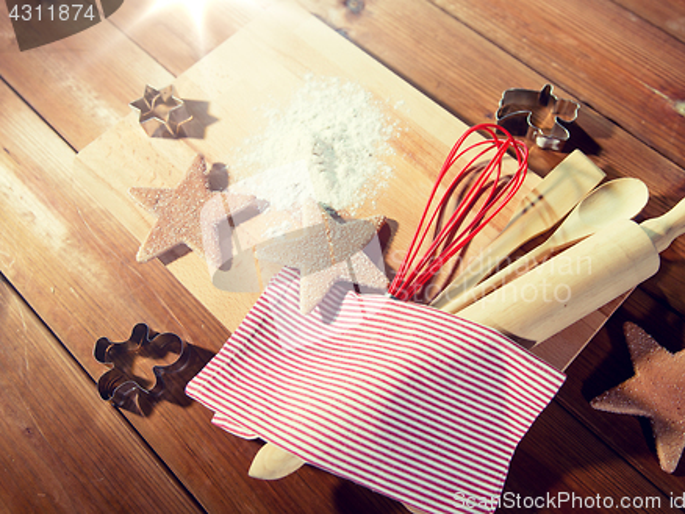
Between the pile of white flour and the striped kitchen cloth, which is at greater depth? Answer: pile of white flour
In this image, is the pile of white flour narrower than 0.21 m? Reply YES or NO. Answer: YES
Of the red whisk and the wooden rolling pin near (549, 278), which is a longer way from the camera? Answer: red whisk
